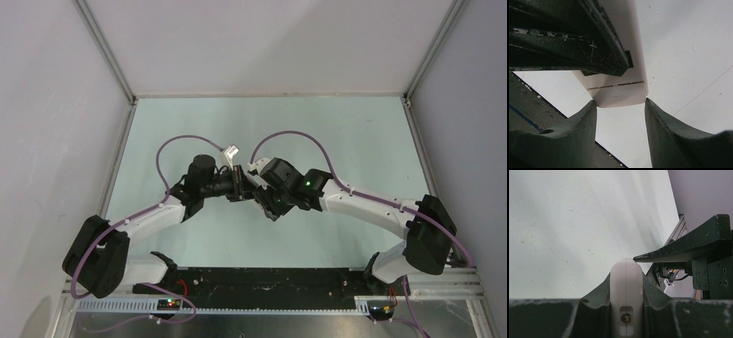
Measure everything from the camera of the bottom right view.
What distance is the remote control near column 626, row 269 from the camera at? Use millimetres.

78 millimetres

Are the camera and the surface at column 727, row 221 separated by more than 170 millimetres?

No

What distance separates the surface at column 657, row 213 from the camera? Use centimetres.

50.7 centimetres

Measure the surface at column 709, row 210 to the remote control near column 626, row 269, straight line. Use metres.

0.706 metres

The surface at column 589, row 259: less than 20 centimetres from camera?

No

